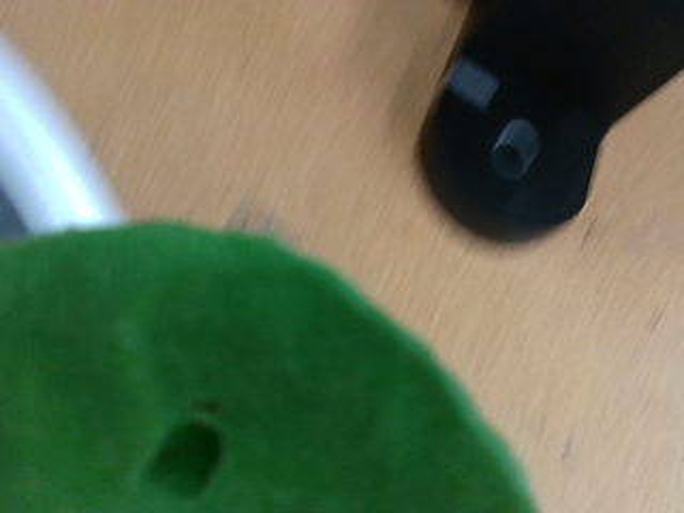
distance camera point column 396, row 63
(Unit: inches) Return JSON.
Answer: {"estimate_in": 18.0}
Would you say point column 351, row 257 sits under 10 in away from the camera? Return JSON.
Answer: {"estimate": false}
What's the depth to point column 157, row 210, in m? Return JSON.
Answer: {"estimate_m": 0.367}
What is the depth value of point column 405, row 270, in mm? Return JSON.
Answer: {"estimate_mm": 408}
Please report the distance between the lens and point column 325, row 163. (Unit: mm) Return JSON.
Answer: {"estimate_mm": 413}
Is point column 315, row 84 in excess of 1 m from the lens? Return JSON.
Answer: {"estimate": false}
